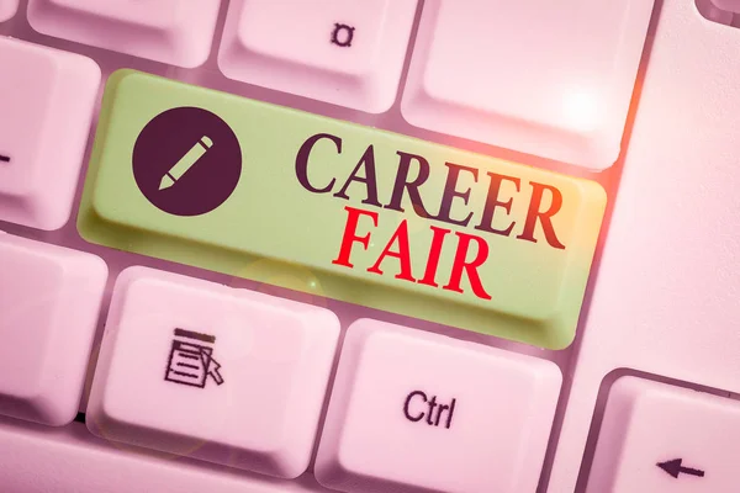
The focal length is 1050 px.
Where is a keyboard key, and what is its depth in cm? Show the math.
Pixel: (341, 208)
Edge pixels: (96, 153), (588, 268)
Span in pixels = sqrt((588 - 96)**2 + (268 - 153)**2) = 505 px
Real span ~ 5.0 cm
Distance = focal length * real span / span in pixels = 1050 * 5.0 / 505 = 10.4 cm
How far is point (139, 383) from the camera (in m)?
0.10
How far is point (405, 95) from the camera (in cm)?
10.5
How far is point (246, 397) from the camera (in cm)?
10.3
